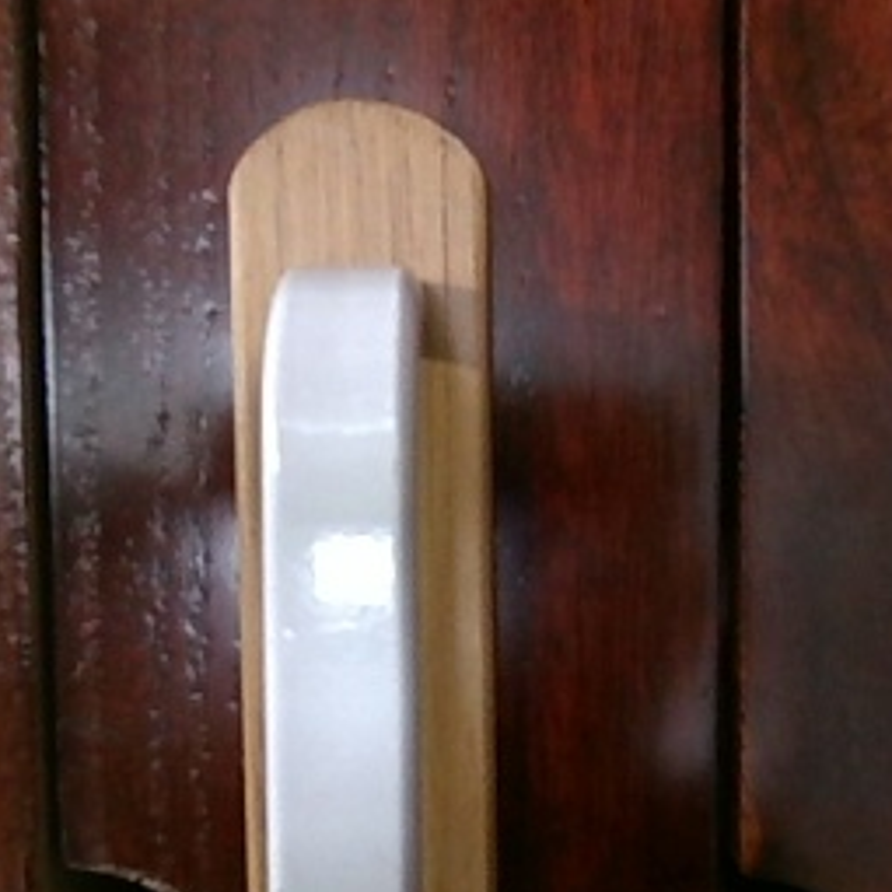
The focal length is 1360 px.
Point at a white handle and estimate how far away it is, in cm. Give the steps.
Position in the image: (341, 323)
Endpoints: (268, 829), (414, 828)
Span in the image = sqrt((414 - 268)**2 + (829 - 828)**2) = 146 px
Physical span ~ 1.4 cm
Distance from the camera = focal length * physical span / span in the image = 1360 * 1.4 / 146 = 13.0 cm
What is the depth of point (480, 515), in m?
0.153
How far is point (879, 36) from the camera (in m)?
0.150
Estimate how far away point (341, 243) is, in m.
0.153
